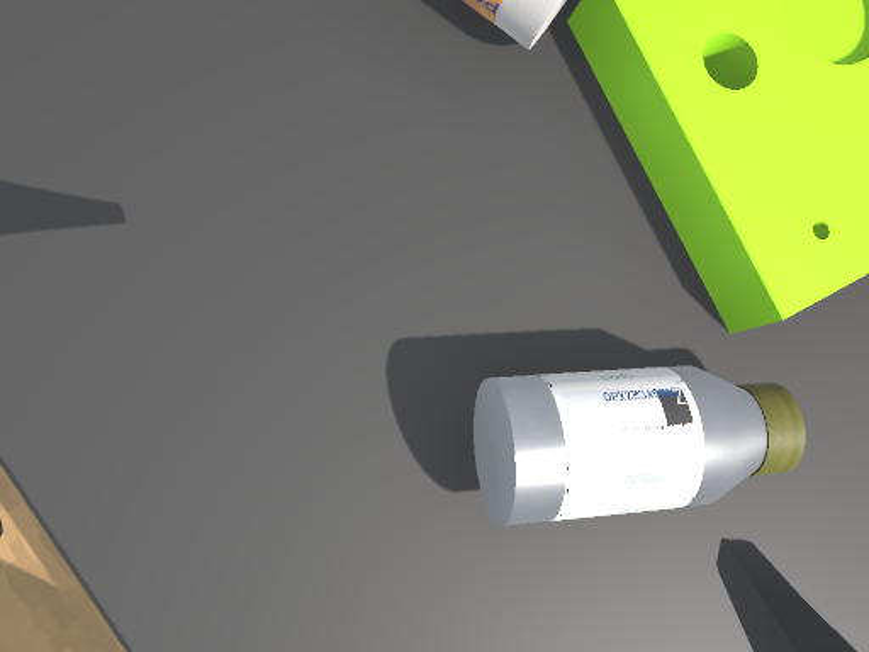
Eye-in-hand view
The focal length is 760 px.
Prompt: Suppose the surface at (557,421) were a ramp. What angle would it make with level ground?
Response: 18 degrees

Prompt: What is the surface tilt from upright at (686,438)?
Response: 88 degrees

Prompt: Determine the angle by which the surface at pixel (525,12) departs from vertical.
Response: 7 degrees

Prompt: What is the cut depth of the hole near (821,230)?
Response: 0.005 meters

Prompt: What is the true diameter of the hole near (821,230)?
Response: 0.007 meters

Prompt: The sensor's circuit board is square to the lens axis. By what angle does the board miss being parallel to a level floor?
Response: 15 degrees

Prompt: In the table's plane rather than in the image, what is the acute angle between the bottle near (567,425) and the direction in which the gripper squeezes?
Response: 7 degrees

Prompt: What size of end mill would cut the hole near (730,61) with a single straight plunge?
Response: 0.021 meters

